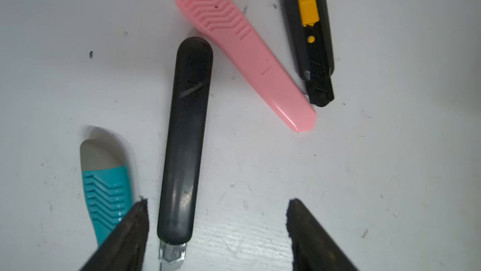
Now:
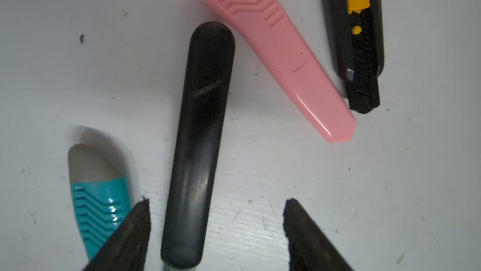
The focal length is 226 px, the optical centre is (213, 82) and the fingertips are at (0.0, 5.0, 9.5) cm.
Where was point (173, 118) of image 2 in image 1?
[165, 116]
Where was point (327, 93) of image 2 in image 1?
[290, 91]
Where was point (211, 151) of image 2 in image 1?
[196, 143]
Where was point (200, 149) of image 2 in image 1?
[188, 142]
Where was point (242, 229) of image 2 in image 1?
[227, 211]
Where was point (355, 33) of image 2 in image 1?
[310, 41]
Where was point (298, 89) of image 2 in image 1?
[266, 88]
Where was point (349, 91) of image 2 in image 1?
[309, 89]
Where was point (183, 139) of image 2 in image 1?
[173, 133]
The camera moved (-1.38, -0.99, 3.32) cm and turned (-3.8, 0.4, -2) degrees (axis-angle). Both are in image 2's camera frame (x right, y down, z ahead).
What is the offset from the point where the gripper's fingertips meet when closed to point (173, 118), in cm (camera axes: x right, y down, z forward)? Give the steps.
Same point in image 1: (165, 116)
Lens distortion: small
With the camera's turn undone = (165, 116) rotated by (3.8, -0.4, 2) degrees = (163, 99)
Parallax in y = 99 - 118 = -19 px
Pixels from centre = 99 - 82 = 17 px
Depth = (focal length · move down - pixels from centre · move ahead) / parallax = (226 · (-0.99) - 17 · 3.32) / (-19) = (-223.74 - 56.44) / (-19) = -280.18 / (-19) = 14.7 cm
Right of the camera = (x - centre x) · depth / focal length = (173 - 213) · 14.7 / 226 = -2.6 cm
Down from the camera = (y - centre y) · depth / focal length = (118 - 82) · 14.7 / 226 = 2.3 cm
From the fingertips = (right, down, depth) - fingertips = (-2.6, 2.3, 14.7) - (0.0, 5.0, 9.5) = (-2.6, -2.7, 5.2) cm
Between the fingers? no
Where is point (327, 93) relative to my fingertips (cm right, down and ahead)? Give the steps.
Same point in image 1: (290, 91)
Lens distortion: small
With the camera's turn undone = (290, 91) rotated by (3.8, -0.4, 2) degrees = (288, 79)
Parallax in x = 288 - 327 = -39 px
Pixels from centre = 288 - 213 = 75 px
Depth = (focal length · move right - pixels from centre · move ahead) / parallax = (226 · (-1.38) - 75 · 3.32) / (-39) = (-311.88 - 249) / (-39) = -560.88 / (-39) = 14.4 cm
Right of the camera = (x - centre x) · depth / focal length = (327 - 213) · 14.4 / 226 = 7.3 cm
Down from the camera = (y - centre y) · depth / focal length = (93 - 82) · 14.4 / 226 = 0.7 cm
From the fingertips = (right, down, depth) - fingertips = (7.3, 0.7, 14.4) - (0.0, 5.0, 9.5) = (7.3, -4.3, 4.9) cm
Between the fingers? no
